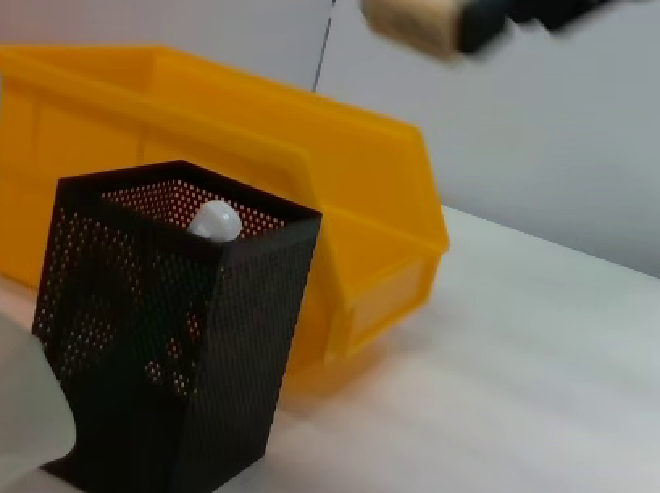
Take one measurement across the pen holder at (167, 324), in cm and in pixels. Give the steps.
True size ~ 9.7 cm
Edges: (35, 311), (283, 372)
Size in pixels = sqrt((283 - 35)**2 + (372 - 311)**2) = 255 px
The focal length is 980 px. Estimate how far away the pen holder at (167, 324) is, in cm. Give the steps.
Distance from the camera = focal length * true size / size in pixels = 980 * 9.7 / 255 = 37.3 cm
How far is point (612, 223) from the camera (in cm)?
87.7
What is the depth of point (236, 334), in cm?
35.5
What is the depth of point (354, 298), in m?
0.45
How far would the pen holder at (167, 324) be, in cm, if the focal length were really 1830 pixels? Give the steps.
Distance from the camera = focal length * true size / size in pixels = 1830 * 9.7 / 255 = 69.6 cm
